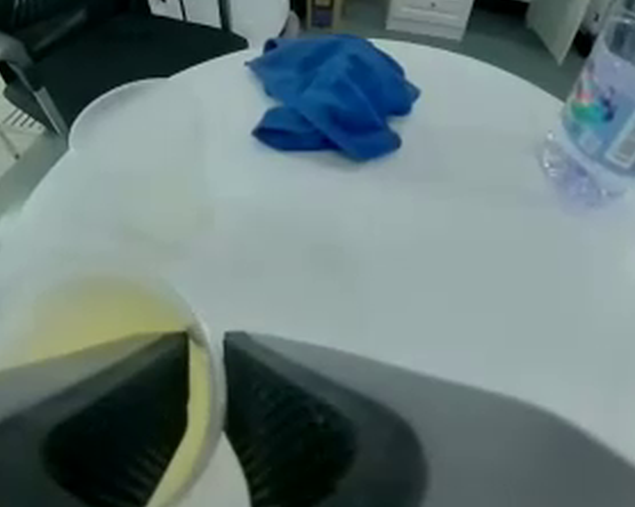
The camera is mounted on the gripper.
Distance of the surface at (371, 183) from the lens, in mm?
223 millimeters
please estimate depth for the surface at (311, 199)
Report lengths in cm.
21.3 centimeters
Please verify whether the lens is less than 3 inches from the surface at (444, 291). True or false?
false
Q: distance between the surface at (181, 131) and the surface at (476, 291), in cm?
22.0 centimeters
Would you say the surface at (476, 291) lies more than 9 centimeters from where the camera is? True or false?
true
